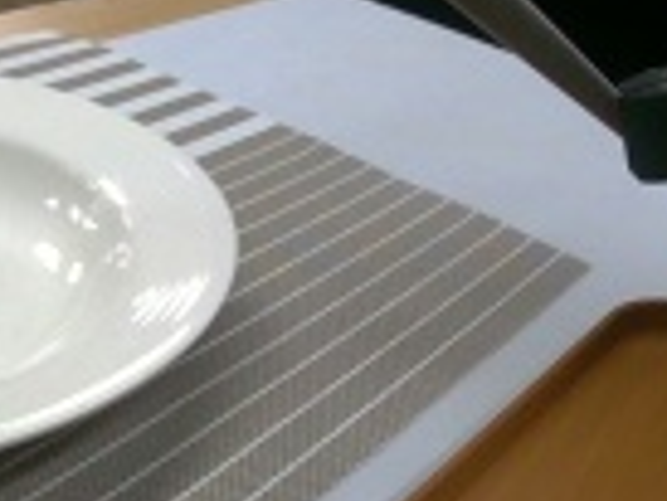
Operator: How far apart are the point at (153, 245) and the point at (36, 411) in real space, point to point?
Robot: approx. 8.8 centimeters
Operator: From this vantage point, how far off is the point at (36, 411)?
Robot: approx. 23.5 centimeters
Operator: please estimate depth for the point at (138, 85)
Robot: approx. 48.9 centimeters
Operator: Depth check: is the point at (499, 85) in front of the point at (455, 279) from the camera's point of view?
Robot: no
